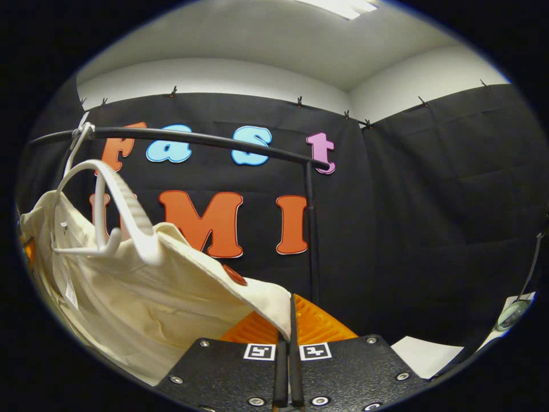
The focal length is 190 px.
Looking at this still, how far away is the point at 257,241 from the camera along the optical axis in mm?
841

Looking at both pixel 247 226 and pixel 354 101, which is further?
pixel 354 101

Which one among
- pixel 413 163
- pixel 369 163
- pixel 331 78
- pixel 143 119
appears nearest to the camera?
pixel 143 119

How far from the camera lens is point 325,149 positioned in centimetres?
110.4

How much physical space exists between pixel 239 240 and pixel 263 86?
1932mm

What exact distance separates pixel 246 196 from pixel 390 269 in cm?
101.8

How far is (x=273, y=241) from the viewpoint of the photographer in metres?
0.867

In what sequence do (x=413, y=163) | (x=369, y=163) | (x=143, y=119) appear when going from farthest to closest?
1. (x=369, y=163)
2. (x=413, y=163)
3. (x=143, y=119)

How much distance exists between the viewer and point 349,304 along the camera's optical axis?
3.009ft

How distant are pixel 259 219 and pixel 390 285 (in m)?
0.957

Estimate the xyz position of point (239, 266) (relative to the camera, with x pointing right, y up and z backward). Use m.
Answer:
(-0.160, -0.313, -0.783)

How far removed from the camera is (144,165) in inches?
28.77

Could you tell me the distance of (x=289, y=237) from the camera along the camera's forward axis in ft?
2.933

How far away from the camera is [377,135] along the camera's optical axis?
1201 mm

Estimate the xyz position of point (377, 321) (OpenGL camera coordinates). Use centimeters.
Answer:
(70.0, -90.2, -87.1)

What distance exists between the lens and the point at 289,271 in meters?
0.844

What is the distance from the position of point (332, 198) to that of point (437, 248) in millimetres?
740

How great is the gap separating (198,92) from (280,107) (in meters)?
0.568

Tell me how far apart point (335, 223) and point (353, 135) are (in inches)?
32.16

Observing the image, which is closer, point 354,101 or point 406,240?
point 406,240

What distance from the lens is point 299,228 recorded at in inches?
36.50

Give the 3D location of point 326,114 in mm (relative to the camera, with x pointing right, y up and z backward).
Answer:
(379, 784, -1184)

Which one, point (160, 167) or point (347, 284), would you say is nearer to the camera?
point (160, 167)
